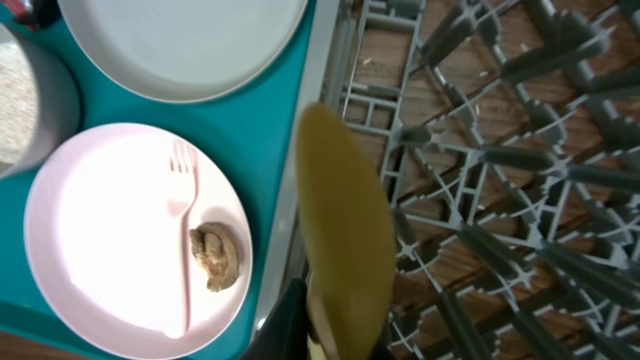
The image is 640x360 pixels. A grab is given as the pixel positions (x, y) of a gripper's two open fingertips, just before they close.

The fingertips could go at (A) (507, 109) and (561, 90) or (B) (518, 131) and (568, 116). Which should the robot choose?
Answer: B

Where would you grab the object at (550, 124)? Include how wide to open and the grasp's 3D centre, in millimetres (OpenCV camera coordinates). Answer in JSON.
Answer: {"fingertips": [[515, 134], [570, 115]], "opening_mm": 33, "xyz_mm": [143, -34, 204]}

